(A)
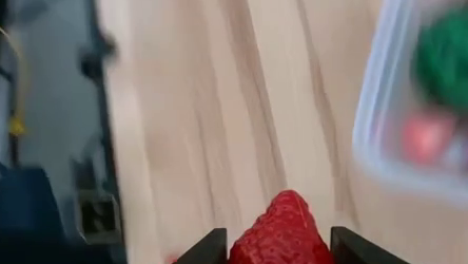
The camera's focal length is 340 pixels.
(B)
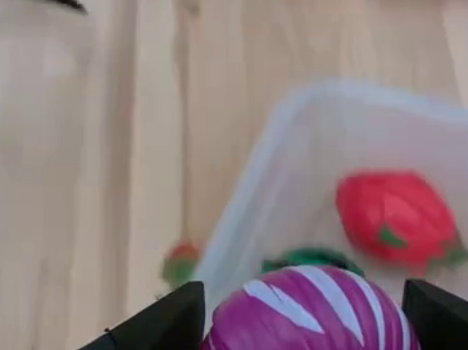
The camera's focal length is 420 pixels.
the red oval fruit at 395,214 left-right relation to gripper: Right
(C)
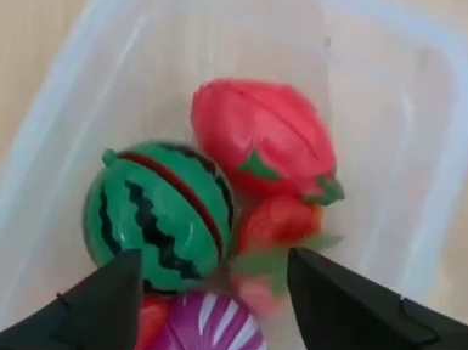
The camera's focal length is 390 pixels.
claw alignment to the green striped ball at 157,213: 0.017 meters to the left and 0.002 meters up
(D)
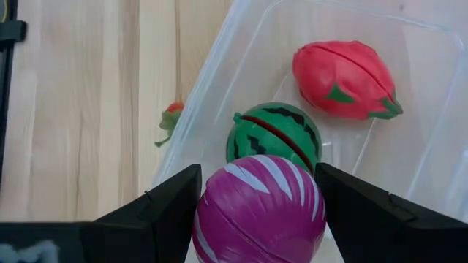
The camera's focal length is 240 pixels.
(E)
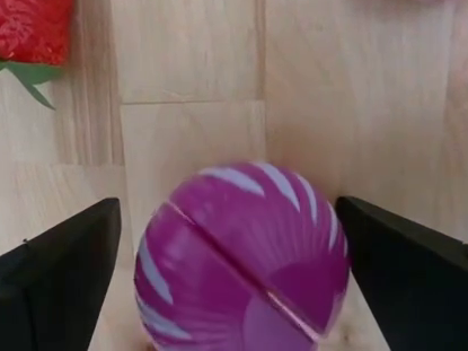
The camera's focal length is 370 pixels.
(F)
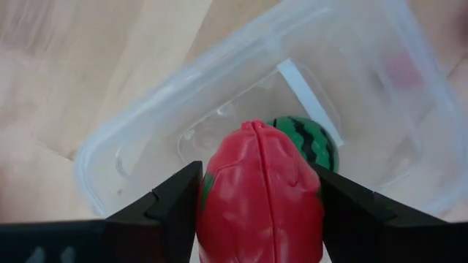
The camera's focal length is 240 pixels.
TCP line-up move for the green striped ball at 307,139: 0.034 meters to the right and 0.002 meters up
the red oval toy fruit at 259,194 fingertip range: 0.033 meters
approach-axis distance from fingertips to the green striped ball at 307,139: 0.040 meters
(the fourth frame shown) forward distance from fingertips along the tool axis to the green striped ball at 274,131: 0.030 meters
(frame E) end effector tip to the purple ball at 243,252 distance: 0.032 meters
